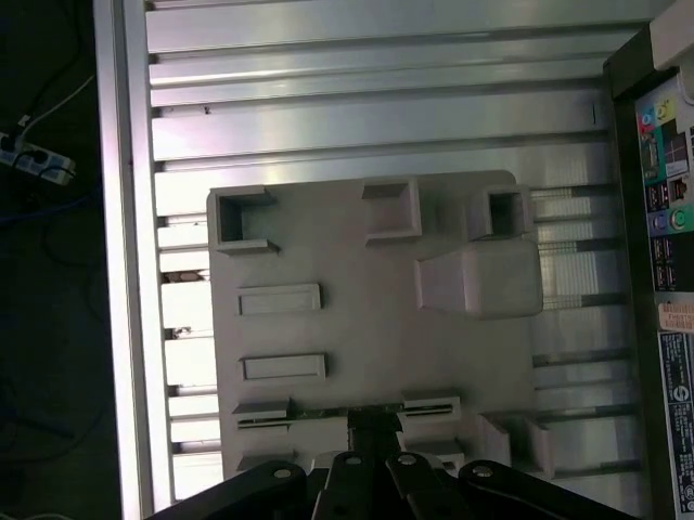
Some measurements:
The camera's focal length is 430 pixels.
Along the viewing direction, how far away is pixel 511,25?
31.2 centimeters
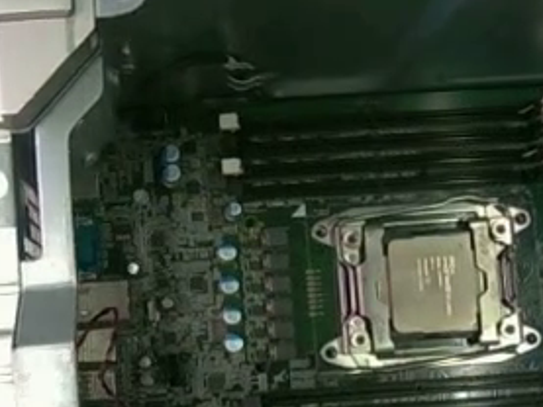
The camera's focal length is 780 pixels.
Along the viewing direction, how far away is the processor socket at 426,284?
36.3 centimeters
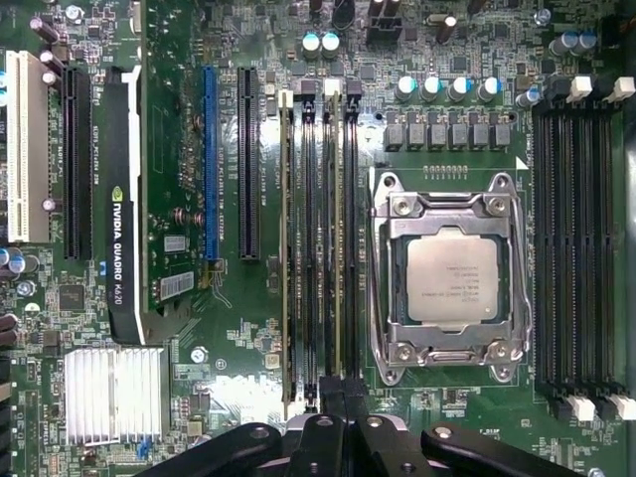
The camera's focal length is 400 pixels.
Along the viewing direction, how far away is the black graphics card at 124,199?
12.1 centimeters
